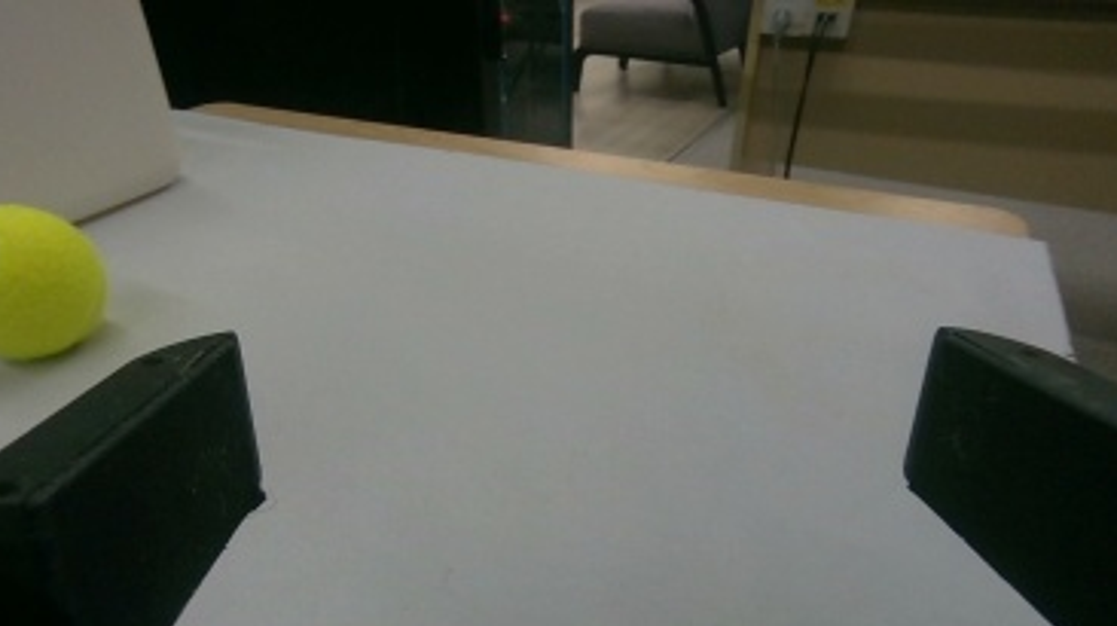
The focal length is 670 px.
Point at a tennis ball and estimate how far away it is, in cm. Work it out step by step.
Position in the image: (10, 276)
Edges: (10, 206), (10, 358)
Apparent size = 358 − 206 = 152 px
True size ≈ 6.4 cm
Depth = focal length × true size / apparent size = 670 × 6.4 / 152 = 28.2 cm
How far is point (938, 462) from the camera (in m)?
0.086
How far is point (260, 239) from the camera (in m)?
0.400
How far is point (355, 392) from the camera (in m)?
0.272
